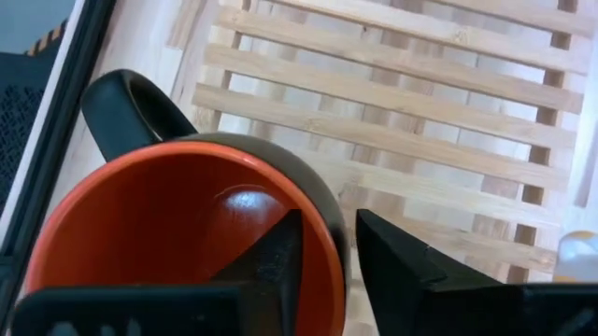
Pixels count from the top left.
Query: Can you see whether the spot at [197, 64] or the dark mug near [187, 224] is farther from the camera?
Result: The spot at [197, 64], by depth.
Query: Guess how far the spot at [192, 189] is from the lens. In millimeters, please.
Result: It's 138 millimeters away.
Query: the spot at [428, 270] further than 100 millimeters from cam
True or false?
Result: False
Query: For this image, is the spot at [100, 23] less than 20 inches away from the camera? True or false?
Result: True
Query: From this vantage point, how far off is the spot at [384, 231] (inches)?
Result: Its depth is about 3.3 inches.
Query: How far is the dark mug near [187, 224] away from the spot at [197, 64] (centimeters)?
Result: I'd say 29.6 centimeters.
